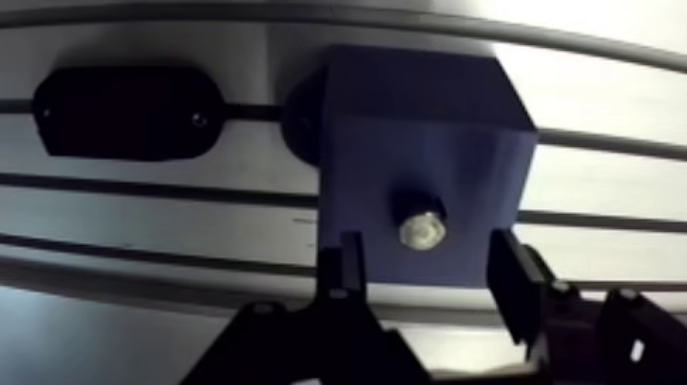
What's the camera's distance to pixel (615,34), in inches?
roughly 9 in
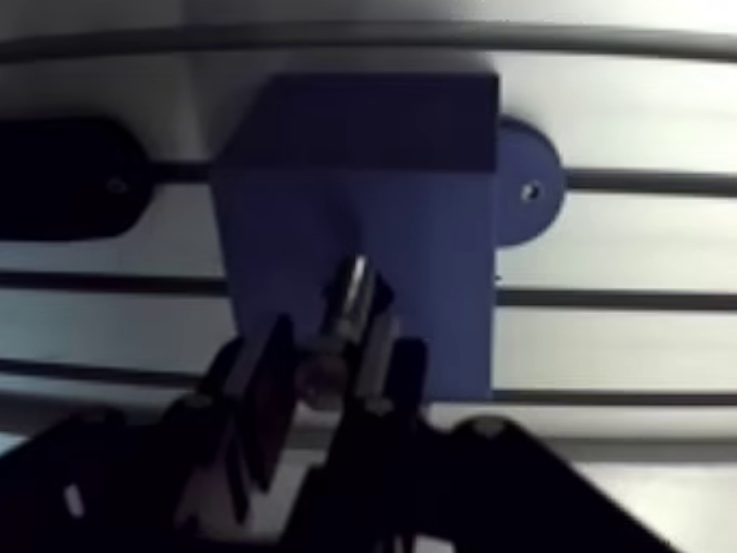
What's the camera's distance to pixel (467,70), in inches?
roughly 10 in
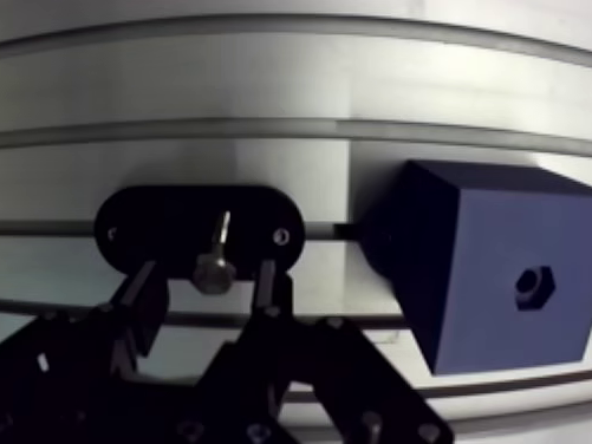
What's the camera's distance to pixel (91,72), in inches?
roughly 8 in
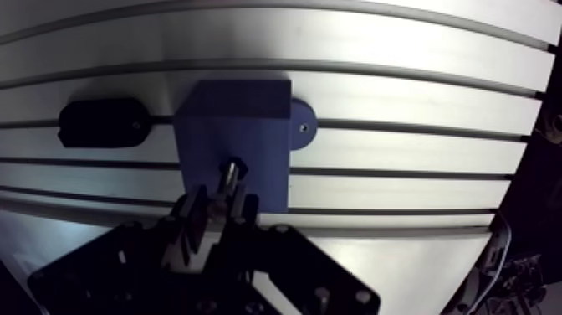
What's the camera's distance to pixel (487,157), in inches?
roughly 11 in
